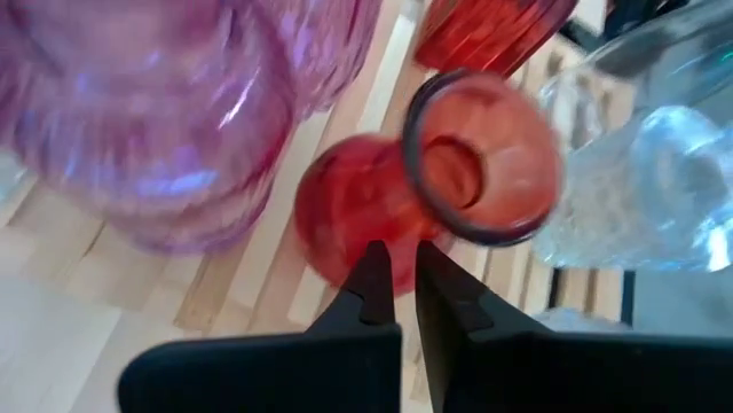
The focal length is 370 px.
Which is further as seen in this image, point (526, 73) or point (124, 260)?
point (526, 73)

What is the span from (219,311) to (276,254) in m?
0.033

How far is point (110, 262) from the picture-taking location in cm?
14.1

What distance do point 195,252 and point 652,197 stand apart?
19.3 cm

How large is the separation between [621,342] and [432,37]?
7.51 inches

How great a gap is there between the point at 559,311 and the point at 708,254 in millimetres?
75

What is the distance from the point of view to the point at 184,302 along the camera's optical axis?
14.7 cm

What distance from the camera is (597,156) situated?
174 mm

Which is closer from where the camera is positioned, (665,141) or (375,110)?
(665,141)

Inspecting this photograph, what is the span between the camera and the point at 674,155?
0.150 m

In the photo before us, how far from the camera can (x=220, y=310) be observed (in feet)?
0.498

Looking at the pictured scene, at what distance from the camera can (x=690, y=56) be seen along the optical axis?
17.8 centimetres

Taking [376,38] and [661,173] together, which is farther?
[376,38]

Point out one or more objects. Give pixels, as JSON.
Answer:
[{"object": "round red vase", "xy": [378, 196]}]

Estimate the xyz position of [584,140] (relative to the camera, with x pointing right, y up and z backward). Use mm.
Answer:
(142, 41, -238)

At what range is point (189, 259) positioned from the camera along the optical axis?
0.496ft

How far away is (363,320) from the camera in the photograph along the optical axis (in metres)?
0.062

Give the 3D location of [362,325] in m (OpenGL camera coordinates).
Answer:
(0.000, -0.020, -0.061)
